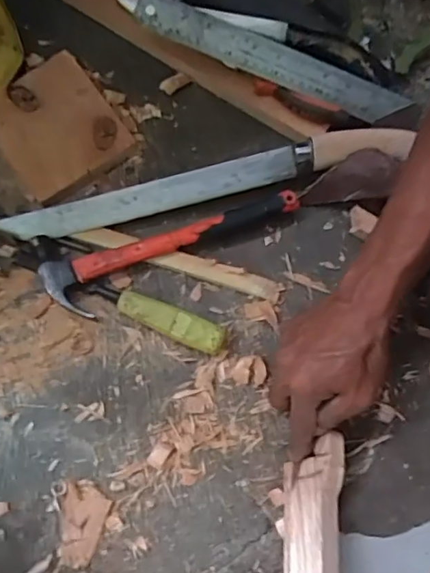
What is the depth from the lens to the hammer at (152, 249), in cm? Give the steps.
Edges: (42, 282), (299, 207)
True size parallel to the image plane ≈ 26.8 cm
Size in pixels = √((299 − 42)² + (282 − 207)²) = 268 px
Focal length ≈ 510 px
Depth = focal length × true size / size in pixels = 510 × 26.8 / 268 = 51.0 cm
